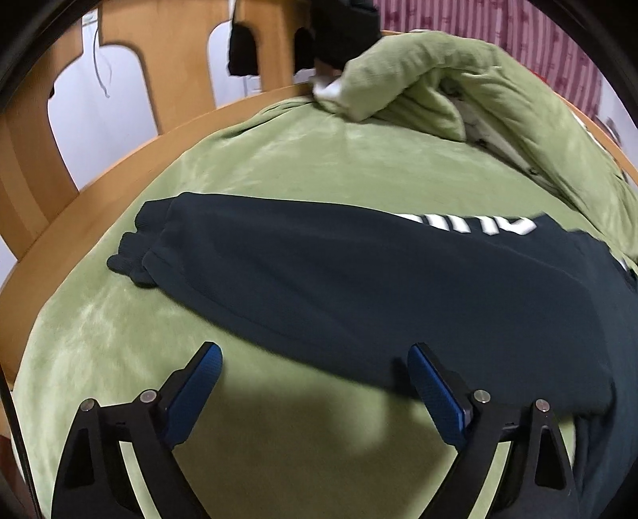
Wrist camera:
Of the surface at (352,280) and the surface at (149,164), which is a longer way from the camera?
surface at (149,164)
Which one's further back, the surface at (463,247) or the surface at (188,404)?
surface at (463,247)
Which sits closer to the camera, the surface at (511,327) or the surface at (446,407), in this frame?
surface at (446,407)
Is the surface at (482,314) less than 30 cm away from where the picture was taken?
yes
